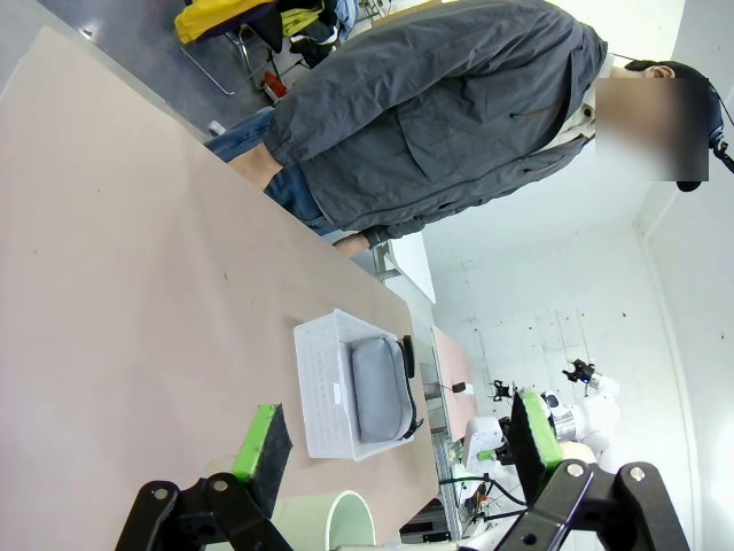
Q1. What's the distance to pixel 460,160 from the camera position? In cm, please.
A1. 69.8

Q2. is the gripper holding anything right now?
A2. no, its jaws are open with nothing held between them.

Q3. Could you estimate how far the grey pouch at pixel 379,392 is from the camera? In cm, please.
A3. 70.8

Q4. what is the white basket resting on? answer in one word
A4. table

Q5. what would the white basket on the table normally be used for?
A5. holding and storing small items

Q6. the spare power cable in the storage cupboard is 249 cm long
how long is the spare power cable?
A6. 249 cm

